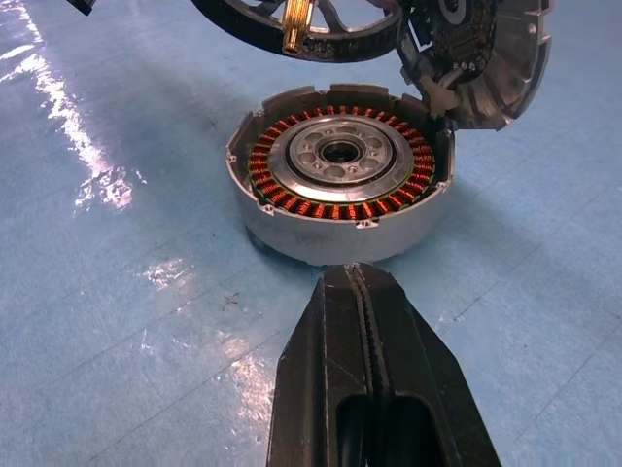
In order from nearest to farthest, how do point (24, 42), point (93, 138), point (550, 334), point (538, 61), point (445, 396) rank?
point (445, 396) < point (538, 61) < point (550, 334) < point (93, 138) < point (24, 42)

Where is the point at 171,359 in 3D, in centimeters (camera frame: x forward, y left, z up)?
(13.6, 4.8, -4.5)

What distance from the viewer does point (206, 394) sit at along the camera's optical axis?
0.127m

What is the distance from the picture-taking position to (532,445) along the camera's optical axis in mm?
114

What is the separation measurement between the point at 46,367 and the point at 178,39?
0.943 feet

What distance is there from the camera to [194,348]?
0.138 metres

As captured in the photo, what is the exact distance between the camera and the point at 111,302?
0.500 ft

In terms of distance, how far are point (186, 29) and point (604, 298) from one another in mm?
359

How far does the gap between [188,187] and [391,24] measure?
0.121 metres

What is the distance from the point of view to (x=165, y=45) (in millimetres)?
319

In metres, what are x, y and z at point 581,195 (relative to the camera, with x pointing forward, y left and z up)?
(0.179, -0.129, 0.018)

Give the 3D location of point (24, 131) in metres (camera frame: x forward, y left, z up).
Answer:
(0.239, 0.179, 0.064)

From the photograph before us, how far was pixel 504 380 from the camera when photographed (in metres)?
0.126

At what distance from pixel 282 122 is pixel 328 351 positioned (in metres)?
0.140

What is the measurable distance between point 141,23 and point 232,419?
1.204 feet

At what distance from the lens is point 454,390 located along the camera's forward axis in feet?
0.204

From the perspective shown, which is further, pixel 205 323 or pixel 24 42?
pixel 24 42

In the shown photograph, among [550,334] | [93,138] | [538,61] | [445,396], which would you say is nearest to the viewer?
[445,396]

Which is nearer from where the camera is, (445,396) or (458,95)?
(445,396)

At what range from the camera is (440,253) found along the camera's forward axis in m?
0.162

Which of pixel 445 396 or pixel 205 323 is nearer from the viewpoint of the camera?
pixel 445 396

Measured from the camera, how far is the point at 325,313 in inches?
2.88

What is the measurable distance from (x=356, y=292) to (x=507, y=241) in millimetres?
113
